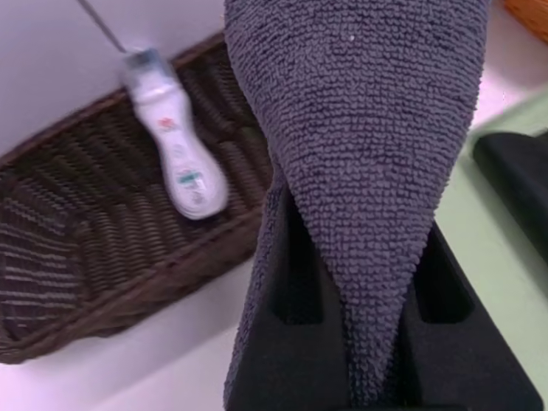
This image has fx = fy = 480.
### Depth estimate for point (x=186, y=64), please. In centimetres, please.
About 43.4 cm

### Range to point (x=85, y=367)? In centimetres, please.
About 44.4 cm

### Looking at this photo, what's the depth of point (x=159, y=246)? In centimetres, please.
About 46.5 cm

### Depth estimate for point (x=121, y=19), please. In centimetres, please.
About 39.7 cm

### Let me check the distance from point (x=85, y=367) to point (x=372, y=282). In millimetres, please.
About 427 mm

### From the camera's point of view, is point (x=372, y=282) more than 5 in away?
No

